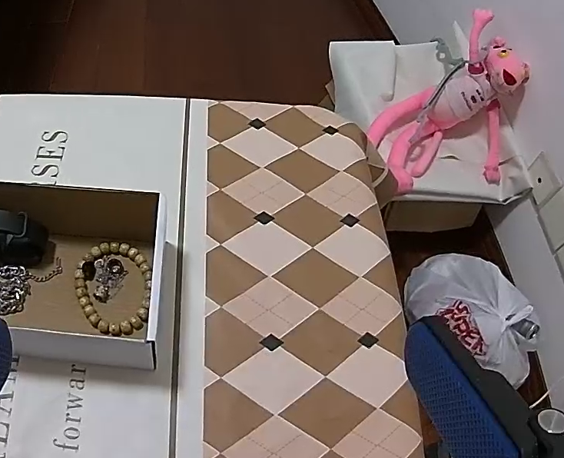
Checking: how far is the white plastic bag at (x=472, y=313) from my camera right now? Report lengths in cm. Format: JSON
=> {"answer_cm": 74.9}
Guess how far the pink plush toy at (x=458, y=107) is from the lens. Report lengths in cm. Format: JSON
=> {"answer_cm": 89.1}
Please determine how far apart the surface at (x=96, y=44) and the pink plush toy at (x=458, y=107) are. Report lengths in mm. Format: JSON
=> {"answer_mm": 984}
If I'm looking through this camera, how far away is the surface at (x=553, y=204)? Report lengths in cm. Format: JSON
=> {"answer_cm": 79.4}
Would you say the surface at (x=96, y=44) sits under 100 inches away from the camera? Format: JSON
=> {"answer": true}
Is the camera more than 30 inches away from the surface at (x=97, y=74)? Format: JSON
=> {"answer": true}
